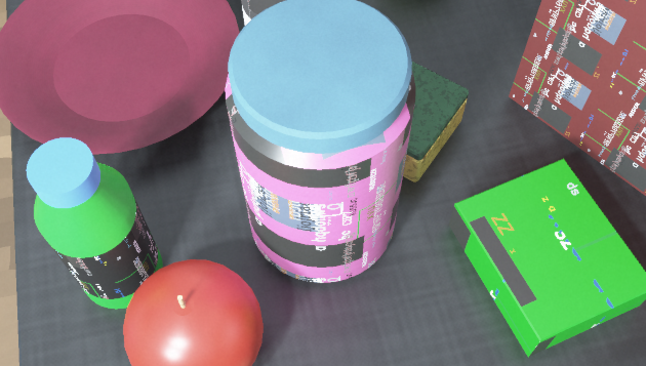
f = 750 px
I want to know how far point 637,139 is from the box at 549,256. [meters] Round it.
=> 0.09 meters
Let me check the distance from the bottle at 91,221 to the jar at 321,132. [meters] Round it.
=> 0.12 meters
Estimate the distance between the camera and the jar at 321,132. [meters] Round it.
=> 0.31 meters
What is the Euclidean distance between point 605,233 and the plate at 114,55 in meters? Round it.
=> 0.33 meters
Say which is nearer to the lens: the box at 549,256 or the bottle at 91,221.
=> the bottle
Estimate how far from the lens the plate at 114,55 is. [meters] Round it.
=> 0.51 meters
